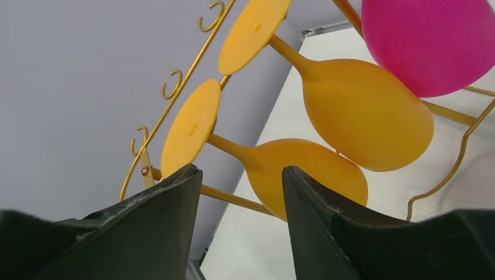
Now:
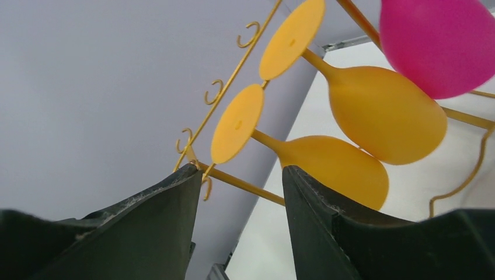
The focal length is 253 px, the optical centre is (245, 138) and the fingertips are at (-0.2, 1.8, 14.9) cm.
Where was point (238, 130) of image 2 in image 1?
[192, 136]
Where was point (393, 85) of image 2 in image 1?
[376, 81]
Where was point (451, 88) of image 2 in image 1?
[441, 86]
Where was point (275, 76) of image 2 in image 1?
[237, 70]
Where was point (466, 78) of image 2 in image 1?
[460, 74]
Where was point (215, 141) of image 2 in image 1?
[166, 148]
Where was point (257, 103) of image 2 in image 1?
[213, 104]
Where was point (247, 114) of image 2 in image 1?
[203, 116]
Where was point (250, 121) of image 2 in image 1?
[206, 125]
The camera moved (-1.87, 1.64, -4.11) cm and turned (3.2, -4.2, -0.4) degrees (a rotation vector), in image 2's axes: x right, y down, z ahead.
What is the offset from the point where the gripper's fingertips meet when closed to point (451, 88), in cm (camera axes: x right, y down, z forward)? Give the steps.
Same point in image 1: (441, 86)
Lens distortion: small
Corrected for the turn = (441, 86) rotated by (-3.2, 4.2, 0.4) degrees = (471, 99)
Shift in x = 471 − 451 = 20 px
Pixels from centre = 471 − 245 = 226 px
Depth = (focal length × move right − pixels from centre × move ahead) / shift = (253 × (-1.87) − 226 × (-4.11)) / 20 = (-473.11 − (-928.86)) / 20 = 455.75 / 20 = 22.8 cm
Right of the camera ≈ 18.9 cm
Down from the camera ≈ -4.6 cm
From the fingertips = (right, down, depth) − fingertips = (18.9, -4.6, 22.8) − (-0.2, 1.8, 14.9) = (19.1, -6.4, 7.9) cm
Between the fingers? no
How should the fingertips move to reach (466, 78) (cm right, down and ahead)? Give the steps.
Same point in image 1: (460, 74)
Lens distortion: small
Corrected for the turn = (460, 74) rotated by (-3.2, 4.2, 0.4) degrees = (491, 87)
Shift in x = 491 − 466 = 25 px
Pixels from centre = 491 − 245 = 246 px
Depth = (focal length × move right − pixels from centre × move ahead) / shift = (253 × (-1.87) − 246 × (-4.11)) / 25 = (-473.11 − (-1011.06)) / 25 = 537.95 / 25 = 21.5 cm
Right of the camera ≈ 19.1 cm
Down from the camera ≈ -5.2 cm
From the fingertips = (right, down, depth) − fingertips = (19.1, -5.2, 21.5) − (-0.2, 1.8, 14.9) = (19.3, -7.0, 6.6) cm
Between the fingers? no
